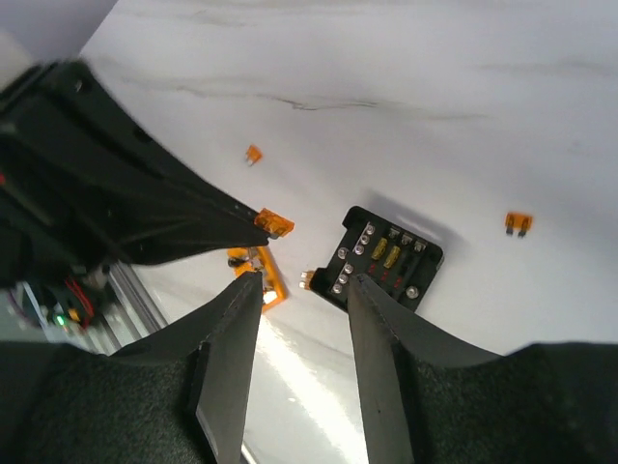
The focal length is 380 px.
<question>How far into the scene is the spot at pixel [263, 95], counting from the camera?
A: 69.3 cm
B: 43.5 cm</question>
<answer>B</answer>
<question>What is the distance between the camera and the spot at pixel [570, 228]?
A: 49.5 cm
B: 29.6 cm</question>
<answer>B</answer>
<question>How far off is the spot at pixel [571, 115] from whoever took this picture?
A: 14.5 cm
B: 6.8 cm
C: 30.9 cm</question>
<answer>C</answer>
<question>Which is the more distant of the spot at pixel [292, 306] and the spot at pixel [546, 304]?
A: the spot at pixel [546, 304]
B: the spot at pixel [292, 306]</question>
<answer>B</answer>
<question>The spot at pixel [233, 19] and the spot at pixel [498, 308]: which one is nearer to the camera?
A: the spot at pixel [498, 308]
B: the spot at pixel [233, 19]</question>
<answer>A</answer>
